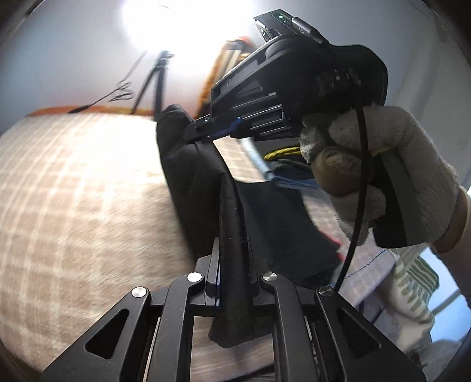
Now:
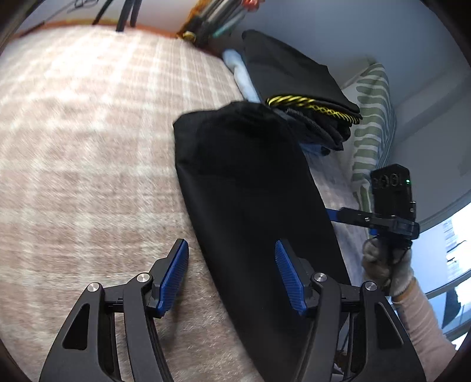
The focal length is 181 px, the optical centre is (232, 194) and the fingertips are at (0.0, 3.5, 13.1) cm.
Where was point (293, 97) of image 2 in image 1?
[282, 149]
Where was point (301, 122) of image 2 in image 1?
[290, 165]
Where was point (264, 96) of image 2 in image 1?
[263, 156]
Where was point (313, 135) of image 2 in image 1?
[305, 172]
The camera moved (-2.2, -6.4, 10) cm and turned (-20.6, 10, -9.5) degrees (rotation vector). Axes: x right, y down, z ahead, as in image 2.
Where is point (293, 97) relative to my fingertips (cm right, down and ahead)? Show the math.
In image 1: (282, 149)
Lens distortion: too large to triangulate
Estimated depth ~ 22.7 cm
Right of the camera ~ 9.0 cm
Down from the camera ~ -14.4 cm
From the fingertips = (right, down, depth) - fingertips = (9.0, -14.4, 22.7) - (0.0, 3.5, 13.1) = (9.0, -17.9, 9.6) cm
Between the fingers? no
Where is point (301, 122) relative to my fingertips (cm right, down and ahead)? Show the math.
In image 1: (290, 165)
Lens distortion: too large to triangulate
Estimated depth ~ 24.5 cm
Right of the camera ~ 10.4 cm
Down from the camera ~ -11.0 cm
From the fingertips = (right, down, depth) - fingertips = (10.4, -11.0, 24.5) - (0.0, 3.5, 13.1) = (10.4, -14.5, 11.4) cm
Between the fingers? no
